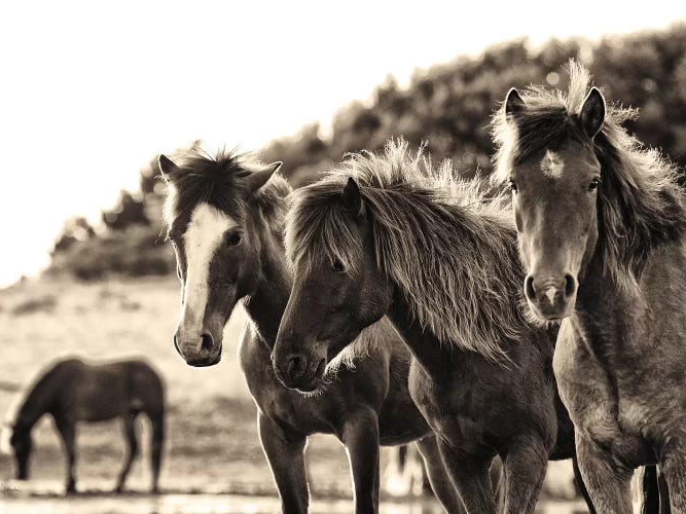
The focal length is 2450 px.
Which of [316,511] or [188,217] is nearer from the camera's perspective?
[188,217]

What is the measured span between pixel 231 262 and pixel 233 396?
43.8m

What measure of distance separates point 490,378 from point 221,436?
42.0 m

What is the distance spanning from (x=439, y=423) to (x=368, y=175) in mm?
1799

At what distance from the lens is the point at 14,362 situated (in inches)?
2569

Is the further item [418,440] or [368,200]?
[418,440]

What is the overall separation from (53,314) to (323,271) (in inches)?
2329

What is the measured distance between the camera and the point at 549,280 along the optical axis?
36.3 ft

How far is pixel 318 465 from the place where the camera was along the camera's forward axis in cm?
5347

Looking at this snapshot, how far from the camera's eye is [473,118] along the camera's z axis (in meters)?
70.5

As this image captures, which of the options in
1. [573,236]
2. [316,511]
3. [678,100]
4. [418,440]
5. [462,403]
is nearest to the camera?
[573,236]

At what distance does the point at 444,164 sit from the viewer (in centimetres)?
1687

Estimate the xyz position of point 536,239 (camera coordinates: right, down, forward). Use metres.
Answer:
(0.90, -0.08, 11.39)

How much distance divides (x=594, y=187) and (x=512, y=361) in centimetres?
279

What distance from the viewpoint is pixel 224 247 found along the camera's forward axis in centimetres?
1589

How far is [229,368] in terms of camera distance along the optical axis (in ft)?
215

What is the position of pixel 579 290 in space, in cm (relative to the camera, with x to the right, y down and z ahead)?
(119, 17, 1229)

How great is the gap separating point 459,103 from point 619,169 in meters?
62.2

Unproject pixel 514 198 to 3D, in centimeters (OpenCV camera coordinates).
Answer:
(84, -28, 1200)

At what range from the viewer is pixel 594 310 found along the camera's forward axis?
12.3m

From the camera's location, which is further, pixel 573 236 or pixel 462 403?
pixel 462 403

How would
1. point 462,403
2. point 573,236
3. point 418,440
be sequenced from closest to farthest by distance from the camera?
point 573,236 < point 462,403 < point 418,440

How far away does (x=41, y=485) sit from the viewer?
45160 mm
